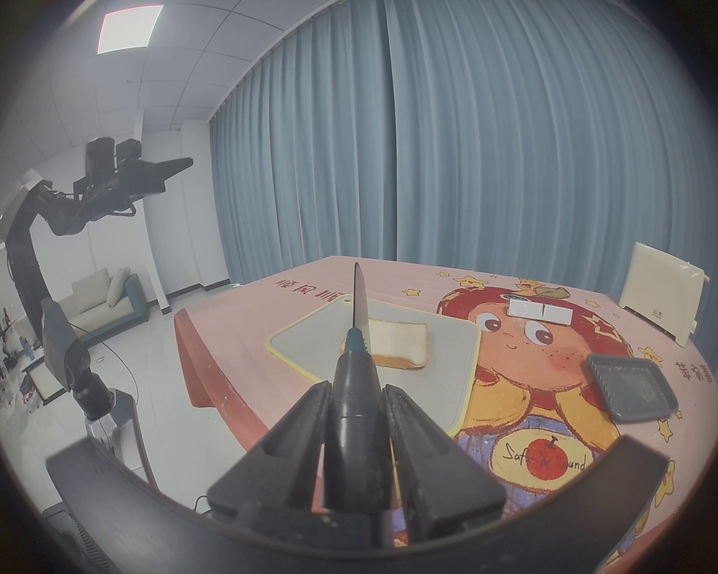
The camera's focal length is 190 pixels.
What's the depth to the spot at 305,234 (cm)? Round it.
About 157 centimeters
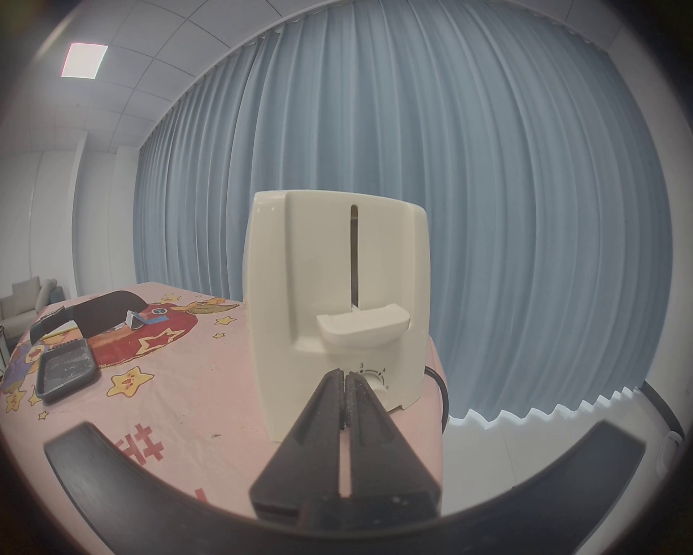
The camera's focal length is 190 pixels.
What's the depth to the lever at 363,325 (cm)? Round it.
About 9 centimeters
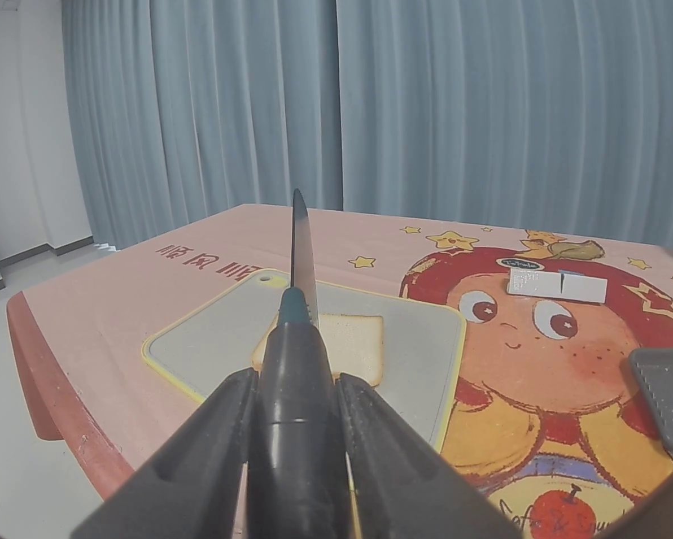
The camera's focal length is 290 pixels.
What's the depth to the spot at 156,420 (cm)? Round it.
About 17 centimeters
